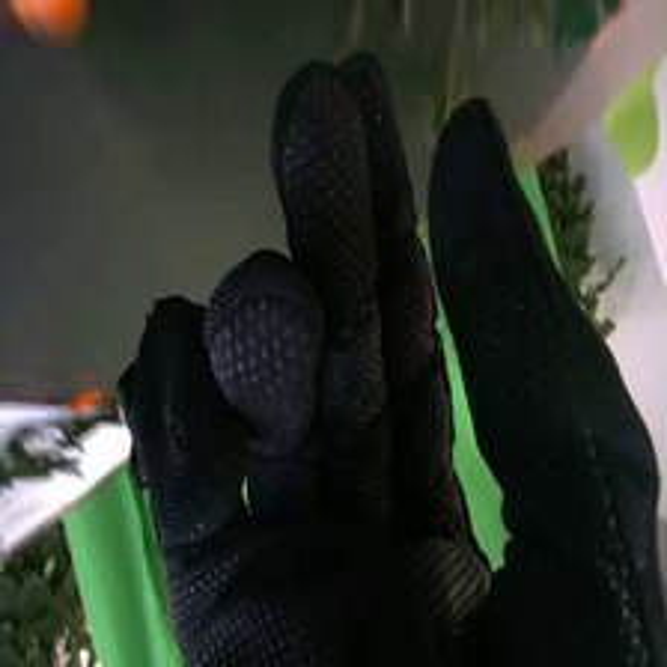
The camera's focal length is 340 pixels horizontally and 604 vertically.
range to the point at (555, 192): 258 cm
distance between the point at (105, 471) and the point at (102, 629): 115 cm
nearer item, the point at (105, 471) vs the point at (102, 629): the point at (105, 471)
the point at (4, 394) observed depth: 19 cm
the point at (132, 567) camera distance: 127 cm
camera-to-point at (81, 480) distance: 37 cm
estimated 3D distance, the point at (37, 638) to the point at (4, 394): 307 cm
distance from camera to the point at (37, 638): 231 cm
